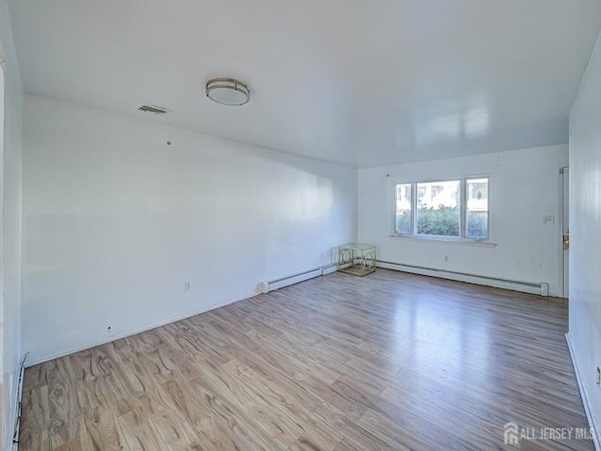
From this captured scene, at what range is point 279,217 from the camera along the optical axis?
4498 mm

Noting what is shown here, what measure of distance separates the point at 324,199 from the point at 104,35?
4.34 metres

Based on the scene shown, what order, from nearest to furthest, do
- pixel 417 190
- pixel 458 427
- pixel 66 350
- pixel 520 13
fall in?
pixel 520 13 < pixel 458 427 < pixel 66 350 < pixel 417 190

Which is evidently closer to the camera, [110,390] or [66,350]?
[110,390]

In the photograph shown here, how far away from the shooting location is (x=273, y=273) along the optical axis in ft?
14.6

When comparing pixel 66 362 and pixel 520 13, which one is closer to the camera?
pixel 520 13

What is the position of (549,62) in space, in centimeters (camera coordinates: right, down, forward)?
(168, -109, 174)

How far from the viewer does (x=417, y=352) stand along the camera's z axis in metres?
2.53

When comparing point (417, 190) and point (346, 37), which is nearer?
point (346, 37)

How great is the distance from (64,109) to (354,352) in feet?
11.8

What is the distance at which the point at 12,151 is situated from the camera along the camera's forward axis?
166cm

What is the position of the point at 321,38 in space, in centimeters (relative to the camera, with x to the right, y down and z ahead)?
(12, -107, 149)

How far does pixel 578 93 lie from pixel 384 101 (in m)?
1.53

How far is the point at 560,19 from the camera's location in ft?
4.42

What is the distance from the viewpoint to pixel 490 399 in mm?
1896

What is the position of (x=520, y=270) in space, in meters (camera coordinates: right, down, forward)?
(3.67, 0.76, 4.31)

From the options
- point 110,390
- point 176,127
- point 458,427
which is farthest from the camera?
point 176,127

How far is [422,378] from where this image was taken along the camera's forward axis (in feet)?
7.01

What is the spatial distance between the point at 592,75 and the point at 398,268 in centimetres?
450

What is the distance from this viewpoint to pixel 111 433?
165cm

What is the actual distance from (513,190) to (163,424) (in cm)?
551

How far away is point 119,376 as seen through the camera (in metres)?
2.19

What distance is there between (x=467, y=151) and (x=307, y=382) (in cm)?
443
